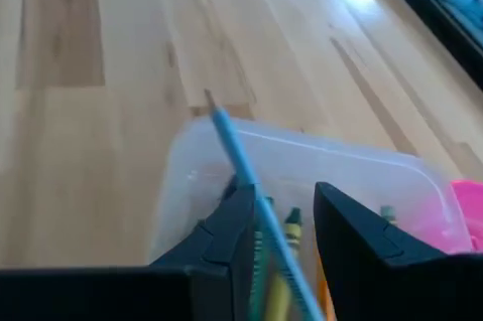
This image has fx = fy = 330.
* **end effector lateral offset to the blue pencil located at (308, 306):** Right by 0.009 m.
* **gap fingertips the green-and-yellow crayon located at (278, 302):** 0.048 m.
* **the blue pencil located at (308, 306) camera depth:** 0.116 m.
* **hand-cam up/down offset from the tool axis to the blue pencil located at (308, 306):** Down by 0.040 m.
